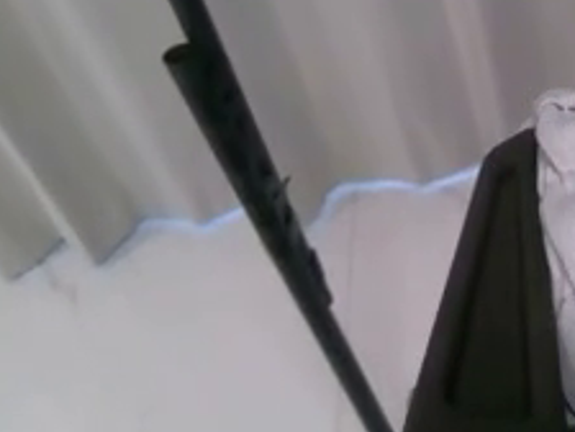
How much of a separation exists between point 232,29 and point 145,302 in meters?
0.51

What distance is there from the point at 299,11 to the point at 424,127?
0.29 metres

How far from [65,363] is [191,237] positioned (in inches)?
11.71

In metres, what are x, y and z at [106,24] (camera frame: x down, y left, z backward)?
(-0.294, 0.267, -1.362)

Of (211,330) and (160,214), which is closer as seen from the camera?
(211,330)

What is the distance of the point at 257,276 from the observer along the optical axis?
4.848 ft

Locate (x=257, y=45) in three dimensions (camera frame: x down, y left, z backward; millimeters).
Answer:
(-266, 40, -1338)

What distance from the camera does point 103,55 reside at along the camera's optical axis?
1.40 meters

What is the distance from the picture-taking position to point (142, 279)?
5.159ft

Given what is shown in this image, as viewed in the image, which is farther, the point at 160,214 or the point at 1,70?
the point at 160,214

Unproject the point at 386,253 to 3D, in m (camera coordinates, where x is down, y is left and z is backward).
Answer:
(0.063, -0.170, -1.421)

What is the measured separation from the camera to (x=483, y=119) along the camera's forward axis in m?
1.37

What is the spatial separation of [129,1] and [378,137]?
0.45m

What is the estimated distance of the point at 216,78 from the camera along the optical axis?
1.992 feet

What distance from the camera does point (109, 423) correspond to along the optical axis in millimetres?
1364

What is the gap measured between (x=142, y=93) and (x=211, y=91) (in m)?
0.87

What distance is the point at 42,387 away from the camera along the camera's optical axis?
1463 mm

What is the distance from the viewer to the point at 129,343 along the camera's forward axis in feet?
4.82

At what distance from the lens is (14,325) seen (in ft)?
5.22

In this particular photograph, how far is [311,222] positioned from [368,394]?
0.70 meters
